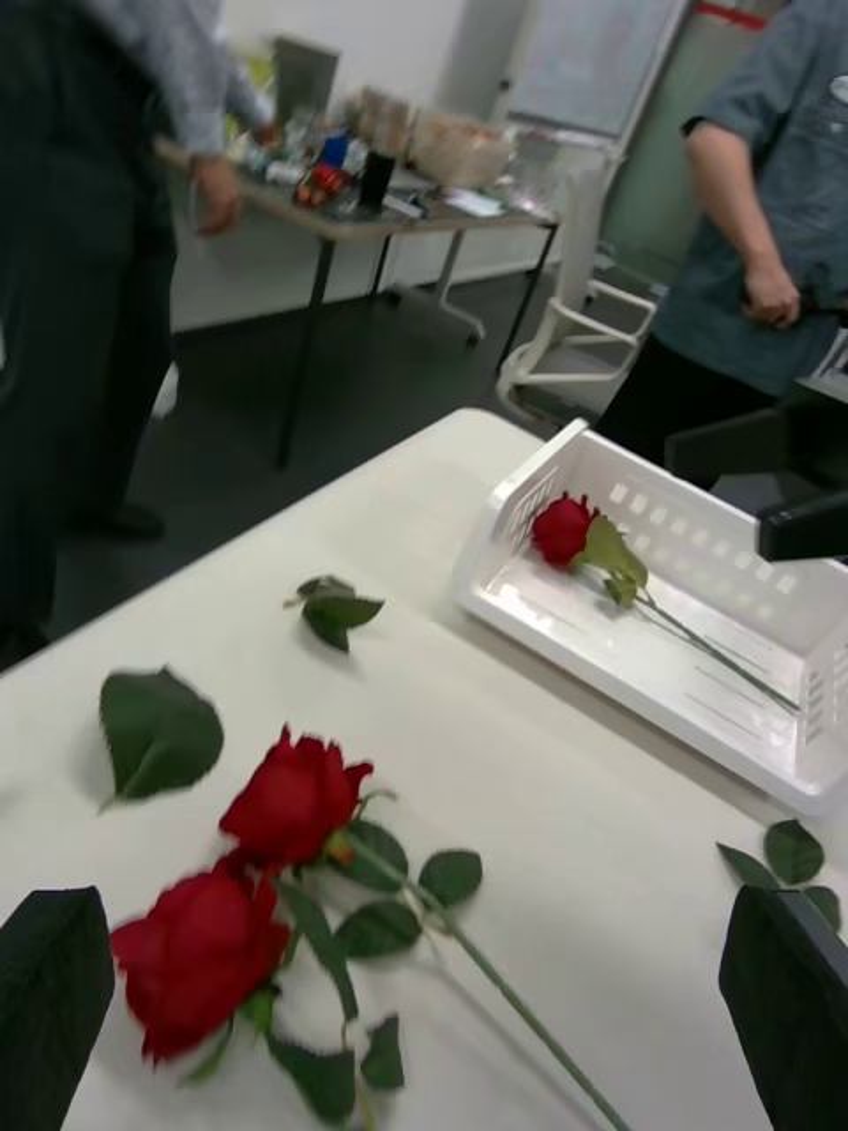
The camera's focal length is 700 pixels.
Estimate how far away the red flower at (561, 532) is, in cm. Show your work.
Physical size ≈ 7.3 cm
Edges: (542, 556), (587, 501)
Size in pixels = √((587 − 542)² + (556 − 501)²) = 71 px
Distance from the camera = focal length × physical size / size in pixels = 700 × 7.3 / 71 = 72.0 cm
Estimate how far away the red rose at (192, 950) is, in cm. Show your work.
Physical size ≈ 5.8 cm
Edges: (155, 903), (236, 1006)
Size in pixels = √((236 − 155)² + (1006 − 903)²) = 131 px
Distance from the camera = focal length × physical size / size in pixels = 700 × 5.8 / 131 = 31.0 cm
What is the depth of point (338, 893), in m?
0.406
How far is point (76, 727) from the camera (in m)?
0.439
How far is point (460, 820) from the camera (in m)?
0.470
